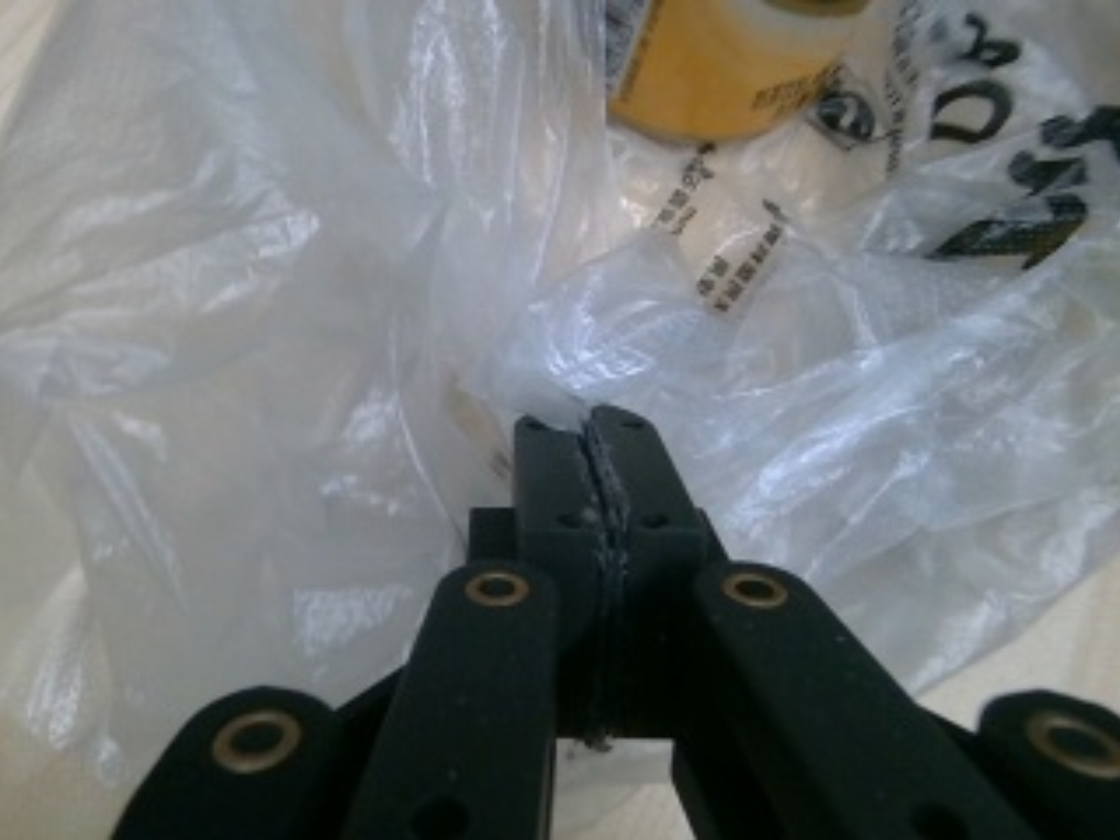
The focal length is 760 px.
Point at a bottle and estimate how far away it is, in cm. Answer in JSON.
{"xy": [719, 64], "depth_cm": 12.6}
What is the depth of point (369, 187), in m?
0.133
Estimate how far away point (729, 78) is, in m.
0.129
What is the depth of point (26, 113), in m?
0.149
